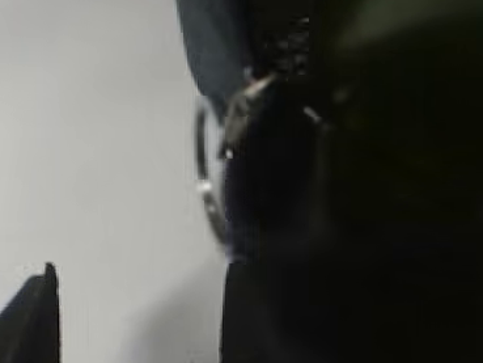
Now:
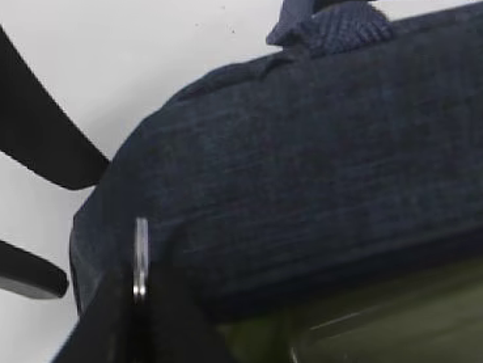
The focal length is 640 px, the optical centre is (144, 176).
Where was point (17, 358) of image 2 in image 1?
[82, 199]
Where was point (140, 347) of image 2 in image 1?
on the gripper
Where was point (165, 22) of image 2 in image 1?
out of view
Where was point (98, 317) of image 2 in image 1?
on the gripper
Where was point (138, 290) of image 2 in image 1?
on the gripper
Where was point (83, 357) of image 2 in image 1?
on the gripper
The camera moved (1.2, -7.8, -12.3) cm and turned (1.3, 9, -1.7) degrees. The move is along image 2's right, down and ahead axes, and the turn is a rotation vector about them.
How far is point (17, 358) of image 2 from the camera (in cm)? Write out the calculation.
Same point in image 1: (82, 199)
Lens distortion: small
Corrected for the turn = (82, 199) rotated by (-1.3, -9, 1.7) degrees = (-23, 211)
Parallax in y = 211 - 358 = -147 px
Pixels from centre = 211 - 176 = 35 px
Depth = (focal length × move down - pixels from centre × move ahead) / parallax = (640 × (-7.8) - 35 × (-12.3)) / (-147) = (-4992 - (-430.5)) / (-147) = -4561.5 / (-147) = 31.0 cm
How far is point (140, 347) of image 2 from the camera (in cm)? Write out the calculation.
Same point in image 1: it moves with the camera, so can't triangulate
Depth ≈ 10.8 cm
